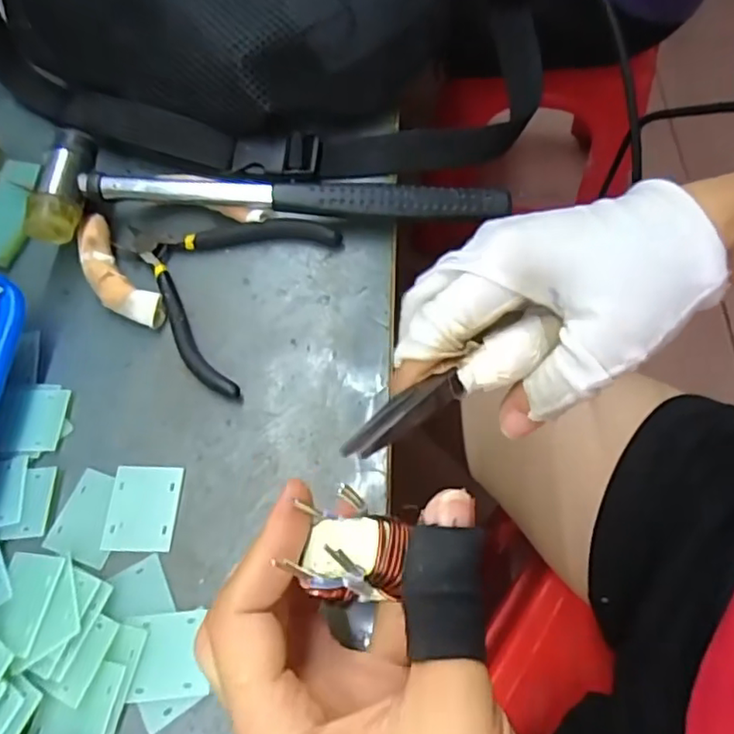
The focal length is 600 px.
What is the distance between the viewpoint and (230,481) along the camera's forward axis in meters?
0.28

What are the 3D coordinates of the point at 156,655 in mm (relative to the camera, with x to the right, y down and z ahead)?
(-80, 109, 250)

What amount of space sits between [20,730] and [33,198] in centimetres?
22.7

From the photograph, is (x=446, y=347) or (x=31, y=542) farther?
(x=31, y=542)

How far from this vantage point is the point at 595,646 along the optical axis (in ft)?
1.56

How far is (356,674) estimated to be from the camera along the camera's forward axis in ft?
0.68

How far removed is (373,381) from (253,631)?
13.4 cm

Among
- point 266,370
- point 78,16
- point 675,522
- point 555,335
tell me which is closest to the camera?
point 555,335

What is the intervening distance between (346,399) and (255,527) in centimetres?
6.8

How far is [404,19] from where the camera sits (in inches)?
13.11

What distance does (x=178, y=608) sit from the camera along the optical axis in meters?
0.26

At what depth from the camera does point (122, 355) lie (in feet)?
1.02

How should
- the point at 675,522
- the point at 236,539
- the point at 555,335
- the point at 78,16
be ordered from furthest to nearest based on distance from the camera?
the point at 675,522 > the point at 78,16 > the point at 236,539 > the point at 555,335

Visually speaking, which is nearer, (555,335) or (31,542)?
(555,335)

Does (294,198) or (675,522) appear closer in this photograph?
(294,198)

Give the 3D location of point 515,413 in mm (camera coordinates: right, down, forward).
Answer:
(58, 17, 234)

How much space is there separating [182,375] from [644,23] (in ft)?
2.37

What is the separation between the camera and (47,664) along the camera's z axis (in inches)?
9.59

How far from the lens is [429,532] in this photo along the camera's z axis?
0.598 ft

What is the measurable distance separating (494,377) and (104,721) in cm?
19.0

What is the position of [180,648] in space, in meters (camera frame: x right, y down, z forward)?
(-0.071, 0.107, 0.251)

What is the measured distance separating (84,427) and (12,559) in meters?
0.06

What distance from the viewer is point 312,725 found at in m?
0.17
